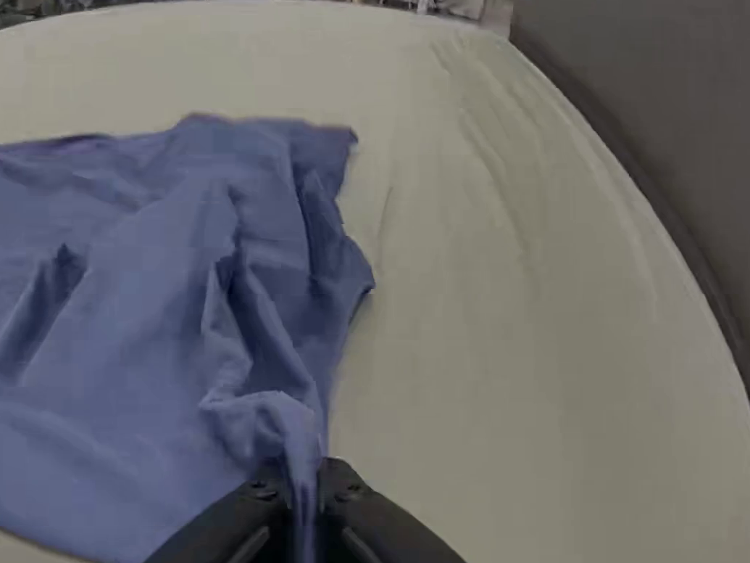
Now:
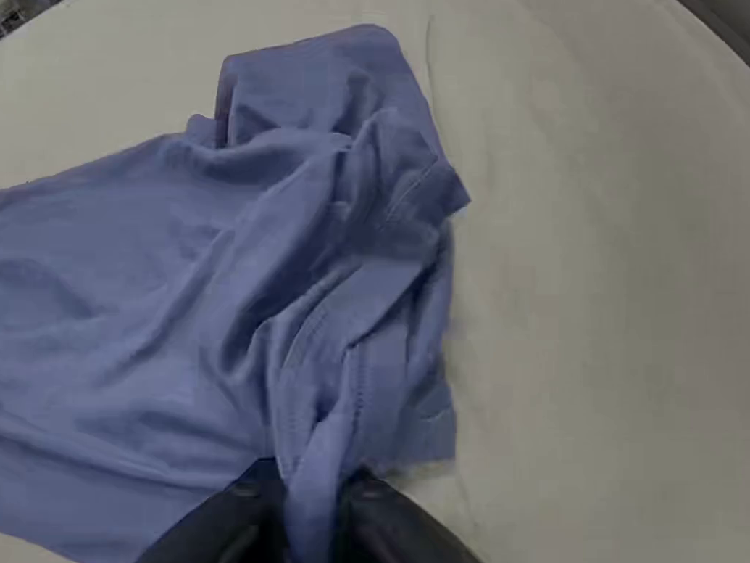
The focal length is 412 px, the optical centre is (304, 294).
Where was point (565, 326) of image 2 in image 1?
[444, 487]
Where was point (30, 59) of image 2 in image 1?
[12, 63]
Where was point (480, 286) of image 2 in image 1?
[373, 439]
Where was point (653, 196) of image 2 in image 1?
[557, 371]
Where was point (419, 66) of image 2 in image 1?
[369, 200]
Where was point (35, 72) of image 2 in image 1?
[12, 81]
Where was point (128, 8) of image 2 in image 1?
[118, 45]
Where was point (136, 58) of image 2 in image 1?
[109, 107]
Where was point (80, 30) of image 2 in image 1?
[67, 51]
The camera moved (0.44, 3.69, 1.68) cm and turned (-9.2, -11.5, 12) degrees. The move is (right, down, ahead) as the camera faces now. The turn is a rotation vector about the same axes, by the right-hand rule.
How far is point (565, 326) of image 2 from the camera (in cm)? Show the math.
In image 1: (444, 487)
Lens distortion: too large to triangulate
Depth by eye ≈ 18.5 cm
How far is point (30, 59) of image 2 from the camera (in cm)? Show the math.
In image 1: (12, 63)
Lens distortion: too large to triangulate
Depth by eye ≈ 63.6 cm
